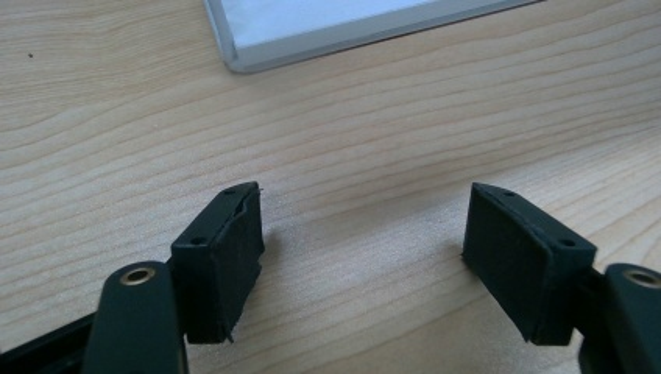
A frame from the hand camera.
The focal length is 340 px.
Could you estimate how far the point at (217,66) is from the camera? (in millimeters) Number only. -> 149
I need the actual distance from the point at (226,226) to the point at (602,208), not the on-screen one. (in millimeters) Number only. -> 122
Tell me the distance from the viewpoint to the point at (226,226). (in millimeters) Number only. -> 71
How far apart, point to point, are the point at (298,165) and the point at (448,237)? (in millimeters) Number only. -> 57
